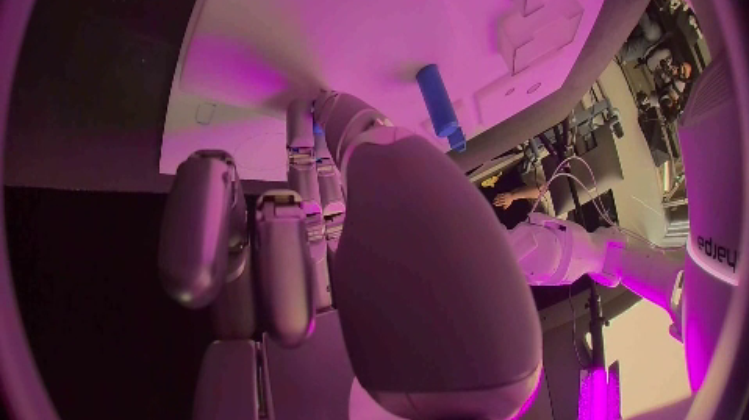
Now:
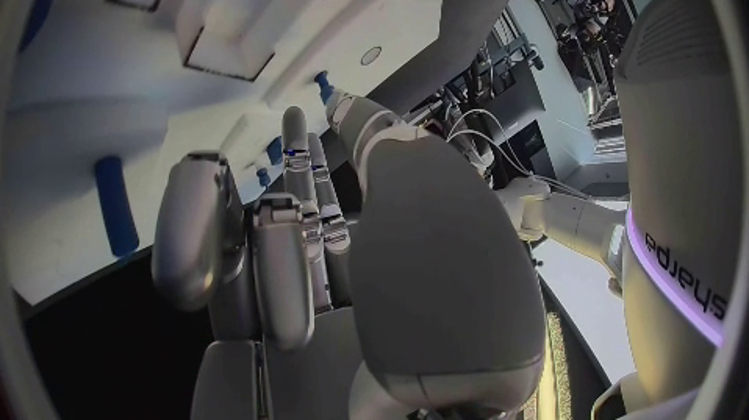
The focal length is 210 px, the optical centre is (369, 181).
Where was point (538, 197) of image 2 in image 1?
[618, 245]
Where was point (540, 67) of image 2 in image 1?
[619, 135]
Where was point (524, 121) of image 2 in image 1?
[604, 186]
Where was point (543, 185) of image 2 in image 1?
[623, 234]
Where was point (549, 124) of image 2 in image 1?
[623, 199]
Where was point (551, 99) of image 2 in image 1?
[629, 169]
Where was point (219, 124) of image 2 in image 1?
[452, 94]
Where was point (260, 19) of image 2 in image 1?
[535, 44]
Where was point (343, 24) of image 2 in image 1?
[538, 61]
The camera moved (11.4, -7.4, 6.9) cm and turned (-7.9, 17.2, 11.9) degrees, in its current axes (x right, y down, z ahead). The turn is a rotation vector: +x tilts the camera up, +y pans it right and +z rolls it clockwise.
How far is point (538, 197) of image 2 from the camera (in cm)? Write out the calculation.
Same point in image 1: (618, 245)
Lens distortion: too large to triangulate
Depth ~ 38.5 cm
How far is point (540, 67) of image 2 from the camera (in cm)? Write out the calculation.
Same point in image 1: (619, 135)
Lens distortion: too large to triangulate
Depth ~ 209.5 cm
